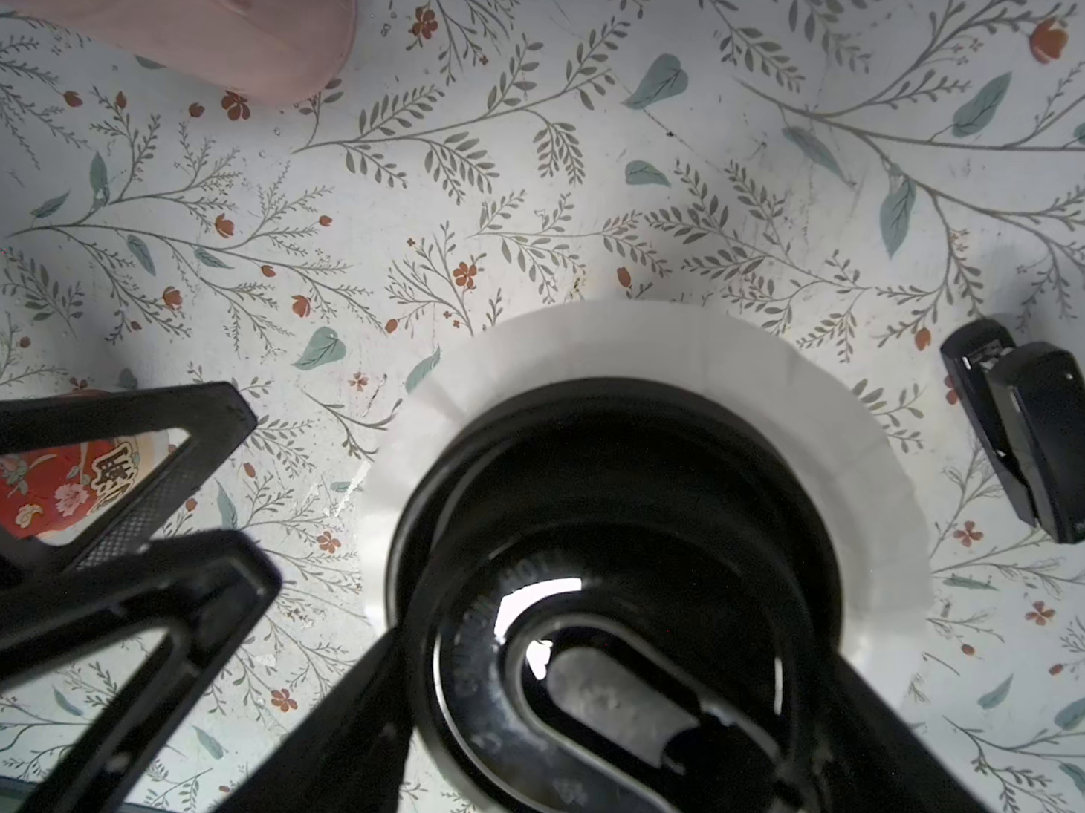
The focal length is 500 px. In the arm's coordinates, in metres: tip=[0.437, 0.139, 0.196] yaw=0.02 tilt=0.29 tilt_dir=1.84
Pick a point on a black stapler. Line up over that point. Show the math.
Black stapler: at (1019, 387)
Spot straight below the gripper: (637, 407)
Offset right in the picture ≈ 0.165 m
Offset up in the picture ≈ 0.024 m
Picture right, in the arm's axes = (cos(yaw), sin(yaw)) = (cos(0.02), sin(0.02)) = (1.000, 0.020)
Picture up, in the arm's axes = (-sin(yaw), cos(yaw)) = (-0.020, 1.000)
Move = offset right × picture right + offset up × picture up = 0.165 × (1.000, 0.020) + 0.024 × (-0.020, 1.000) = (0.165, 0.027) m
Goal = tip + move = (0.437, 0.139) + (0.165, 0.027) = (0.602, 0.166) m
Distance to move = √(0.165² + 0.027²) = 0.167 m
Lined up before the move (within 0.02 m)? 0.167 ≥ 0.02, so no
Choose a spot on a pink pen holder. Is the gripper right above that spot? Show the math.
Pink pen holder: at (237, 9)
Spot straight below the gripper: (637, 407)
Offset right in the picture ≈ -0.147 m
Offset up in the picture ≈ 0.156 m
Picture right, in the arm's axes = (cos(yaw), sin(yaw)) = (cos(0.02), sin(0.02)) = (1.000, 0.020)
Picture up, in the arm's axes = (-sin(yaw), cos(yaw)) = (-0.020, 1.000)
Move = offset right × picture right + offset up × picture up = -0.147 × (1.000, 0.020) + 0.156 × (-0.020, 1.000) = (-0.150, 0.153) m
Goal = tip + move = (0.437, 0.139) + (-0.150, 0.153) = (0.287, 0.292) m
Distance to move = √((-0.150)² + 0.153²) = 0.214 m
Lined up (within 0.02 m)? 0.214 ≥ 0.02, so no
